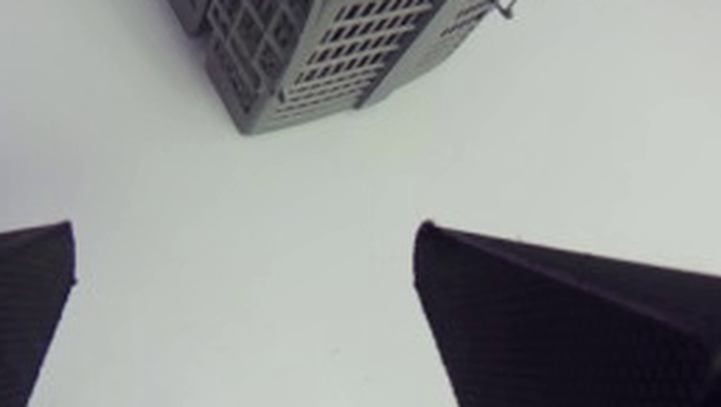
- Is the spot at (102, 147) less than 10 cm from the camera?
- no
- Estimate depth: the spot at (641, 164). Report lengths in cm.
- 42.0 cm
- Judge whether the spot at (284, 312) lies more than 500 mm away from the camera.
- no
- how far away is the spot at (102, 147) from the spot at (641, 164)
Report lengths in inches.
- 13.7 in
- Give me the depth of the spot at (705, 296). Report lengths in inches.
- 2.4 in
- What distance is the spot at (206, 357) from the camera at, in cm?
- 25.8 cm
